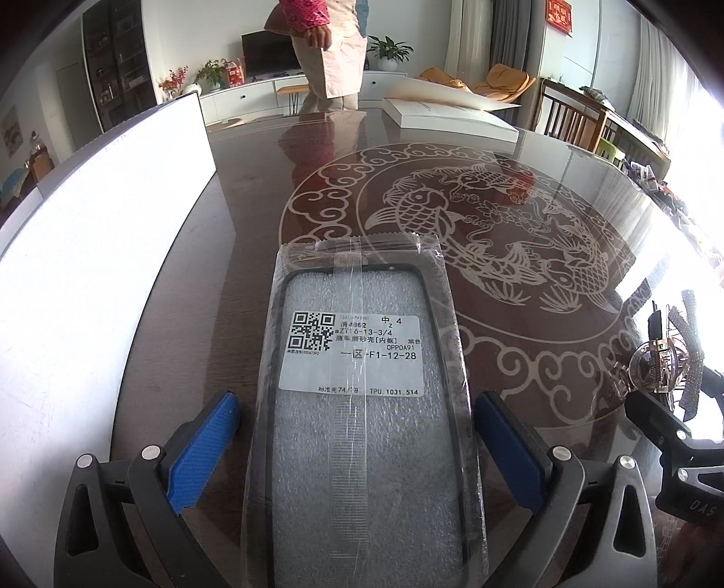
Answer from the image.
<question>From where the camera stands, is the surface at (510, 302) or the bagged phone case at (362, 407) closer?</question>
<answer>bagged phone case at (362, 407)</answer>
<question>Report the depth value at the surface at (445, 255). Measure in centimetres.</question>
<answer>17.3</answer>
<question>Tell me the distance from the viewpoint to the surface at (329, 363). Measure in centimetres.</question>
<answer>11.1</answer>
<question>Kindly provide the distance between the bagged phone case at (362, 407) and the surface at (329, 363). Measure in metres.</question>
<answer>0.023</answer>
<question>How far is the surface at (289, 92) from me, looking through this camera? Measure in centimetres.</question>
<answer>182.2</answer>
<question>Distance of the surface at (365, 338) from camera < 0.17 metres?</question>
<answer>yes</answer>
